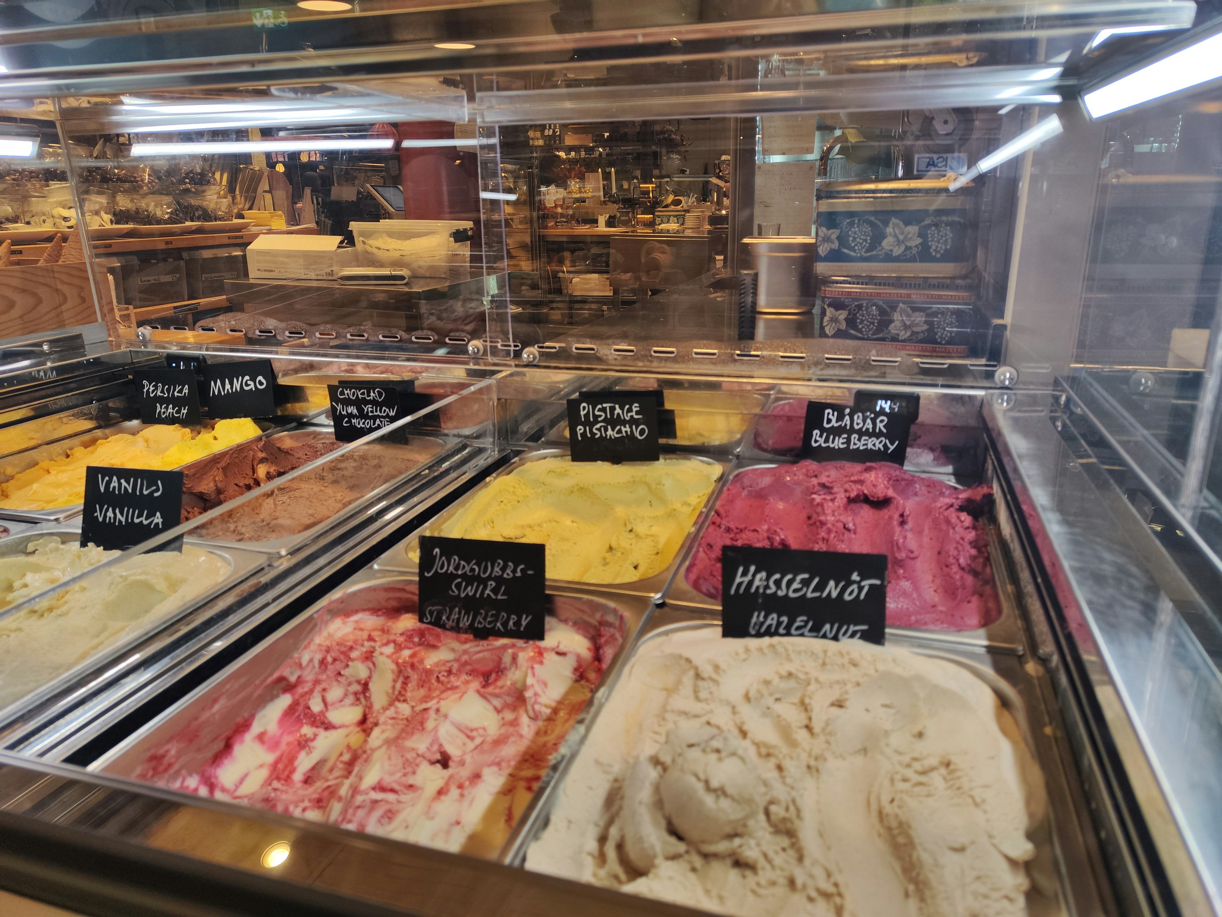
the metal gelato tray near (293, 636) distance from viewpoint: 18.7 in
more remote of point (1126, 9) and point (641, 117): point (641, 117)
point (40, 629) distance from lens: 17.2 in
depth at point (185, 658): 17.3 in
